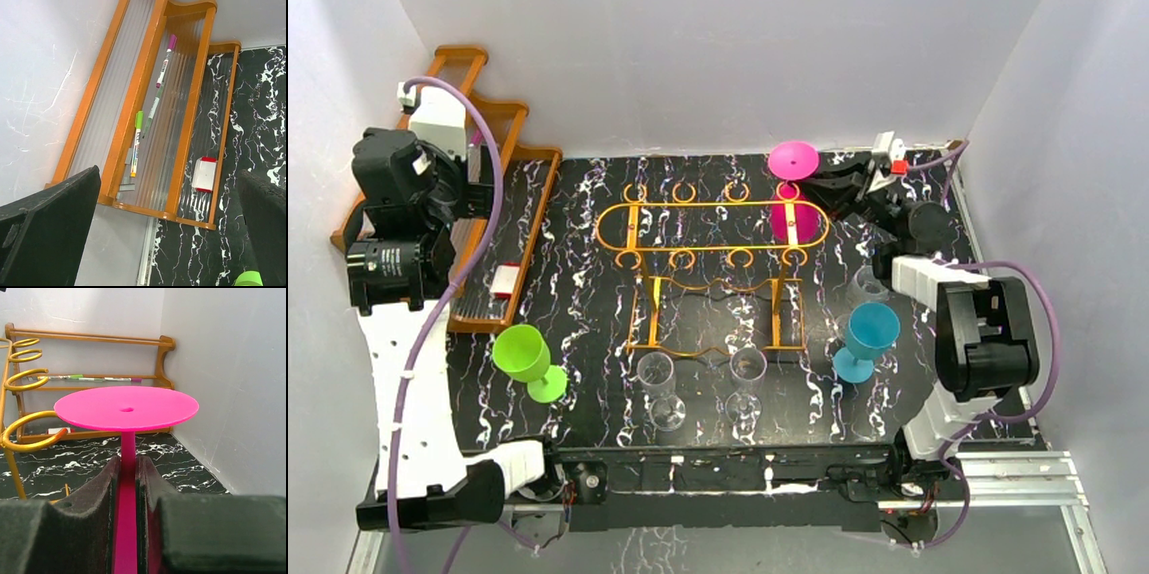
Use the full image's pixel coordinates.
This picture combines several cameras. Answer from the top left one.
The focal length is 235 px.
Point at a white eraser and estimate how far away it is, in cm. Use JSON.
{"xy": [204, 174], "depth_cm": 53.8}
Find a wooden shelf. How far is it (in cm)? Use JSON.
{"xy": [162, 114], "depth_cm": 48.9}
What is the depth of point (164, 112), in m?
0.489
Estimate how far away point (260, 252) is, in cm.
11.0
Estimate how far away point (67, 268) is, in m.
0.104
